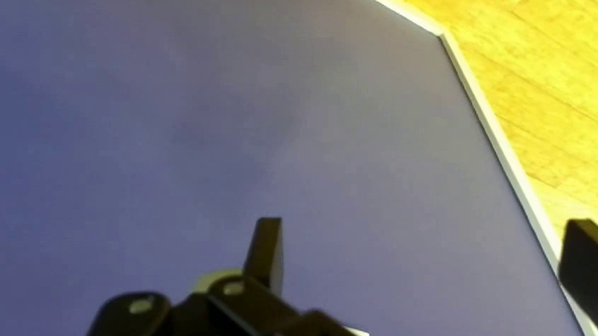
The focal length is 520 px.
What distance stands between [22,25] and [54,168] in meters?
0.199

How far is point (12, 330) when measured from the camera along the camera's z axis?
33.4 centimetres

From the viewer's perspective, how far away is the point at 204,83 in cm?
63.4

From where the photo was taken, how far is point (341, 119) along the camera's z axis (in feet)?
2.476

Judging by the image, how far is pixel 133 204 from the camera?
0.442 metres

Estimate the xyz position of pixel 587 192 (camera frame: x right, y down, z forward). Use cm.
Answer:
(111.9, 9.6, 196.1)

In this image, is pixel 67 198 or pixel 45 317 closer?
pixel 45 317

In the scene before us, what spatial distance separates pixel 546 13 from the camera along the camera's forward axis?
147.7 centimetres

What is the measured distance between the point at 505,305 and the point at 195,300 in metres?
0.570

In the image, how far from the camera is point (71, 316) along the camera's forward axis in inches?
14.07

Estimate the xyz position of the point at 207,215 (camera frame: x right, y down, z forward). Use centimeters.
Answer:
(-8.2, 4.3, 47.0)

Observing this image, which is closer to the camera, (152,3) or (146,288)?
(146,288)

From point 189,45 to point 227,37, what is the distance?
0.296 ft

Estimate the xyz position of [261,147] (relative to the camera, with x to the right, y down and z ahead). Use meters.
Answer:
(-0.042, -0.023, 0.591)

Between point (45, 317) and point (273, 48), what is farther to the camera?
point (273, 48)

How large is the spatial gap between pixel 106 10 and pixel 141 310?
24.28 inches

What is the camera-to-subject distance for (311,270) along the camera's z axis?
48.1cm

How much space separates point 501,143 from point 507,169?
0.245 feet

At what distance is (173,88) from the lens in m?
0.590

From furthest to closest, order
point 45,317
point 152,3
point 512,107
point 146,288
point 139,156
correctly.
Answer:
point 512,107, point 152,3, point 139,156, point 146,288, point 45,317

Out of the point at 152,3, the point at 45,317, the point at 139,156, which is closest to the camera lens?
the point at 45,317

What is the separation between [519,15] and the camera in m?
1.485

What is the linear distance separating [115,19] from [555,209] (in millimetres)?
1891
